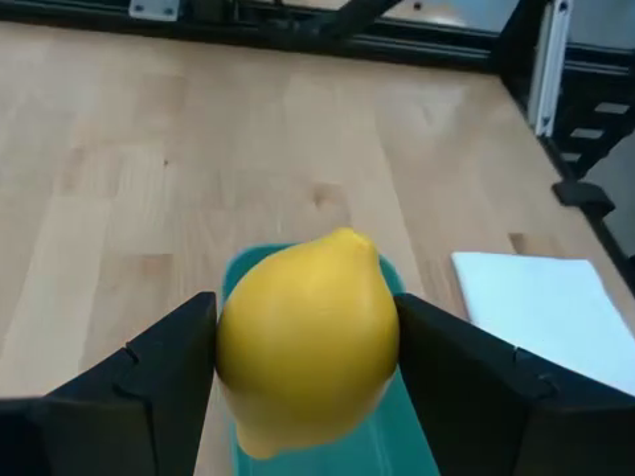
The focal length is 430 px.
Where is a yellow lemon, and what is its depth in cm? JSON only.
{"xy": [308, 324], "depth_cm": 8.2}
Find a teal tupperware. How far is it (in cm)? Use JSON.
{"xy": [384, 448], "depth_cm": 24.3}
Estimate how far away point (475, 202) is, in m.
0.389
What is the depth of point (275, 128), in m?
0.408
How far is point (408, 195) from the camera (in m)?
0.381
